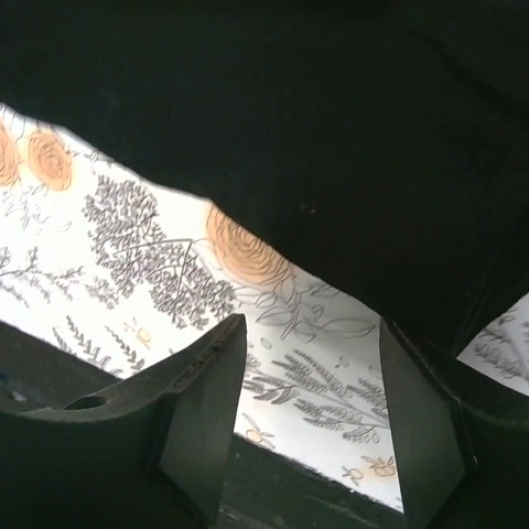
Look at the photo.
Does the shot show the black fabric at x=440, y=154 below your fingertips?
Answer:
no
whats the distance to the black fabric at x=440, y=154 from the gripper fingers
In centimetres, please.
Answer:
approx. 6.9cm
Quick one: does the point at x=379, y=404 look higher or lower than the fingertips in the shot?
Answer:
lower
